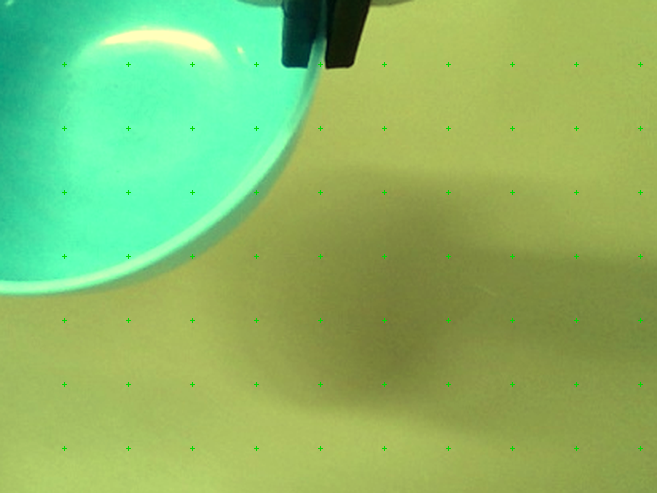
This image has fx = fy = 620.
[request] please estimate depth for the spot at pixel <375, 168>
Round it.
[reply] 15 inches
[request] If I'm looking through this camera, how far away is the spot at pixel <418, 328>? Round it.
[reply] 13 inches
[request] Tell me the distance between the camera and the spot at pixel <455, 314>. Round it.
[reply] 13 inches
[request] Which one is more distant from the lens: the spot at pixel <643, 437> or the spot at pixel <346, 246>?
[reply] the spot at pixel <346, 246>
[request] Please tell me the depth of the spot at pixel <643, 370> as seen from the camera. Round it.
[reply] 12 inches
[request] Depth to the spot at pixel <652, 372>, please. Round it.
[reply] 12 inches
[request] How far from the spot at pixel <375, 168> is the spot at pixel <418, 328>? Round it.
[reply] 4 inches
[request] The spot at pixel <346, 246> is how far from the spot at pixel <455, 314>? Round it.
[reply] 3 inches
